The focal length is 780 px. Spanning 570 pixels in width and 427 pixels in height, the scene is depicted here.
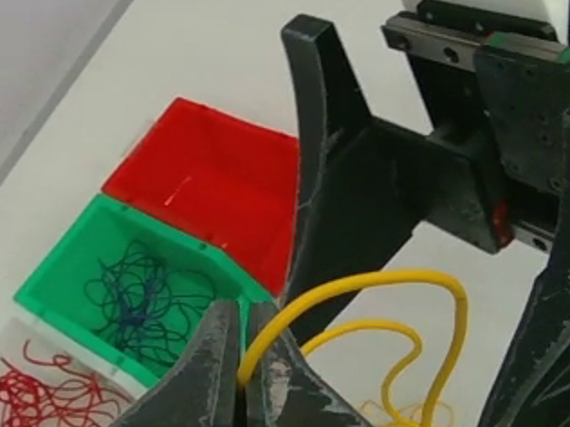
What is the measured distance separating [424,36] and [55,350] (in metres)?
0.47

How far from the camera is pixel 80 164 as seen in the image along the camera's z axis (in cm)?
81.8

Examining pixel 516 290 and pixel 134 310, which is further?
pixel 134 310

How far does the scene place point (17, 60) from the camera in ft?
2.78

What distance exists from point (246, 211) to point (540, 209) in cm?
48.3

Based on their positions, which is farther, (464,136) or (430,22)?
(464,136)

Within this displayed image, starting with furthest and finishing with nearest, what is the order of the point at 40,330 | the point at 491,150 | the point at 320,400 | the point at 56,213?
the point at 56,213
the point at 40,330
the point at 491,150
the point at 320,400

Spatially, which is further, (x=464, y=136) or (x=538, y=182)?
(x=464, y=136)

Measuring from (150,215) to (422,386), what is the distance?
0.26 meters

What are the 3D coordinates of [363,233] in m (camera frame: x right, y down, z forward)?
(0.029, 0.007, 0.293)

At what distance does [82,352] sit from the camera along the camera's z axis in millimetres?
600

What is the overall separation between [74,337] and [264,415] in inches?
21.49

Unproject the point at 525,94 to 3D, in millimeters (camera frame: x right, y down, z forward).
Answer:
(65, -32, 213)

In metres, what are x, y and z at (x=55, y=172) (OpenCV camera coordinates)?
(-0.246, -0.044, 0.822)

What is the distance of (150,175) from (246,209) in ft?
0.31

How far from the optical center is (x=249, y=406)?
3.76 inches

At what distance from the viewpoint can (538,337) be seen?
0.682 ft

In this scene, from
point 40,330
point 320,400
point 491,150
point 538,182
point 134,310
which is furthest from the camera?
point 134,310

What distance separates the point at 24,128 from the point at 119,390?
1.241 ft

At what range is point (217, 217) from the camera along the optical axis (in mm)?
738

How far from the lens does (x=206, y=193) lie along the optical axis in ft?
2.48

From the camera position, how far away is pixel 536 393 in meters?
0.21

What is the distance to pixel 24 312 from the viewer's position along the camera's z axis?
2.078 feet
